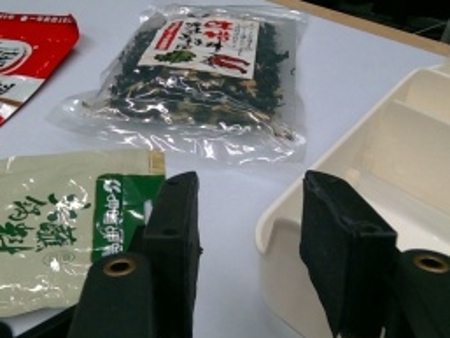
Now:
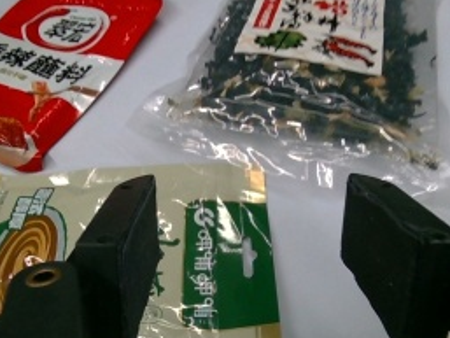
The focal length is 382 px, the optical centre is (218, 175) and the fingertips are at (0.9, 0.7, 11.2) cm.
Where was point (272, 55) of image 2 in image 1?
[168, 66]
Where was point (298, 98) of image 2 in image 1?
[188, 96]
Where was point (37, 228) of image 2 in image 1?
out of view
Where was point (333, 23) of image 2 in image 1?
[217, 46]
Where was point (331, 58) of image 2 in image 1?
[215, 68]
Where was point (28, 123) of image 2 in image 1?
out of view
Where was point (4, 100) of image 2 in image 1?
out of view
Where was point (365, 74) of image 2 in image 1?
[240, 78]
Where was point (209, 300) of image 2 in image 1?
[115, 245]
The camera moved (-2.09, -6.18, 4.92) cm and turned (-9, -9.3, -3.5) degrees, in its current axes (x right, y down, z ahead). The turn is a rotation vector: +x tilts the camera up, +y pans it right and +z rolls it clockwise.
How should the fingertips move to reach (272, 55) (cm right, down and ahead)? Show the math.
Same point in image 1: (168, 66)
Lens distortion: small
Corrected for the turn = (168, 66) rotated by (9, 9.3, 3.5) degrees = (238, -3)
Parallax in y = -3 − 55 = -58 px
Pixels from centre = -3 − 175 = -178 px
Depth = (focal length × move down − pixels from centre × move ahead) / parallax = (382 × (-6.18) − (-178) × 4.92) / (-58) = (-2360.76 − (-875.76)) / (-58) = -1485 / (-58) = 25.6 cm
Right of the camera = (x − centre x) × depth / focal length = (272 − 218) × 25.6 / 382 = 3.6 cm
Down from the camera = (y − centre y) × depth / focal length = (55 − 175) × 25.6 / 382 = -8.0 cm
From the fingertips = (right, down, depth) − fingertips = (3.6, -8.0, 25.6) − (0.9, 0.7, 11.2) = (2.7, -8.7, 14.4) cm
Between the fingers? no
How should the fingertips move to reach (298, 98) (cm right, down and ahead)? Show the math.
Same point in image 1: (188, 96)
Lens distortion: small
Corrected for the turn = (188, 96) rotated by (9, 9.3, 3.5) degrees = (257, 31)
Parallax in y = 31 − 98 = -67 px
Pixels from centre = 31 − 175 = -144 px
Depth = (focal length × move down − pixels from centre × move ahead) / parallax = (382 × (-6.18) − (-144) × 4.92) / (-67) = (-2360.76 − (-708.48)) / (-67) = -1652.28 / (-67) = 24.7 cm
Right of the camera = (x − centre x) × depth / focal length = (298 − 218) × 24.7 / 382 = 5.2 cm
Down from the camera = (y − centre y) × depth / focal length = (98 − 175) × 24.7 / 382 = -5.0 cm
From the fingertips = (right, down, depth) − fingertips = (5.2, -5.0, 24.7) − (0.9, 0.7, 11.2) = (4.3, -5.7, 13.5) cm
Between the fingers? no
